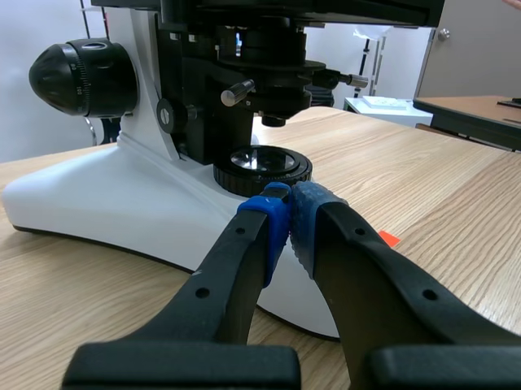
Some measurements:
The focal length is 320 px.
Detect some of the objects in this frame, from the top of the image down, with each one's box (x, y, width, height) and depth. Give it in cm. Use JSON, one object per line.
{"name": "gray door", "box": [418, 0, 103, 98], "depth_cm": 235.1}
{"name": "brown wooden table", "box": [414, 96, 107, 54], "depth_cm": 80.0}
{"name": "brown wooden table", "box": [0, 108, 521, 282], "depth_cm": 35.6}
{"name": "orange paper piece", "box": [379, 231, 22, 16], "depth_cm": 28.7}

